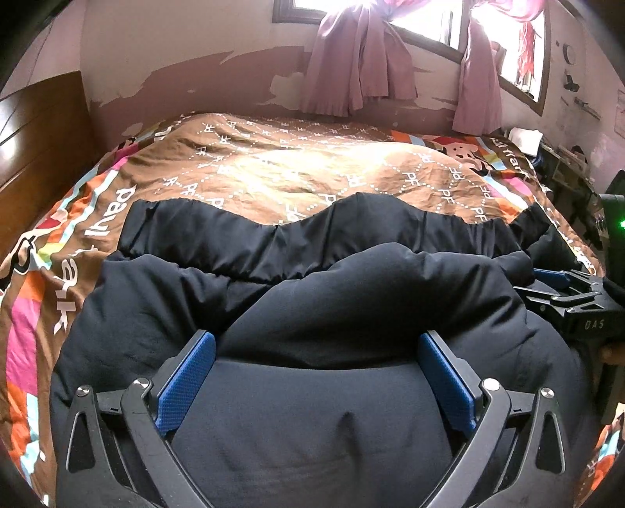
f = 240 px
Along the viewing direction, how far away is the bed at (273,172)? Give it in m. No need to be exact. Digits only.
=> 0.36
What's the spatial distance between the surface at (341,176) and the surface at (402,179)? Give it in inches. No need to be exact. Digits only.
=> 4
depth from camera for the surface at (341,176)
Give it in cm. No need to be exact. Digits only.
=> 38
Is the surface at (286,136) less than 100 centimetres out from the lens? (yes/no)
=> yes
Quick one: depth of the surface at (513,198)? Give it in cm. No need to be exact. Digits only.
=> 60
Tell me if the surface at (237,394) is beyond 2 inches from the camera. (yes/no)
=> yes
